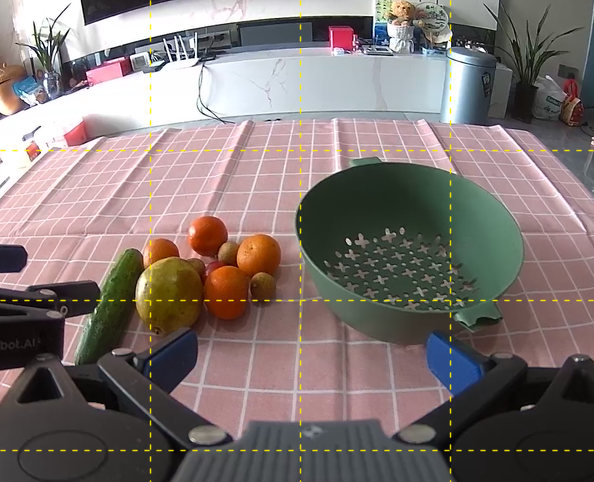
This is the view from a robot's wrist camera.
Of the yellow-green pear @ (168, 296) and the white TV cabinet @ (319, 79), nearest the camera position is the yellow-green pear.
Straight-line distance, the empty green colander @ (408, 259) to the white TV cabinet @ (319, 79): 154.3 cm.
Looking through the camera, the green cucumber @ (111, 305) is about 29.7 cm away.
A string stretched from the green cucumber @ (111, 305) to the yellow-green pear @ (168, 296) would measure 7.1 cm.
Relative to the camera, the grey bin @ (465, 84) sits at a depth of 138.8 cm.
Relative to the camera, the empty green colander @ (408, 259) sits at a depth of 36.0 cm.
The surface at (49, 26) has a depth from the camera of 152.1 cm.
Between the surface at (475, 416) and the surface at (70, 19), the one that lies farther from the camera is the surface at (70, 19).
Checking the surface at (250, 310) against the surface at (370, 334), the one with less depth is the surface at (370, 334).
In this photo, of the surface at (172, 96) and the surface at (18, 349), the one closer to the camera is the surface at (18, 349).
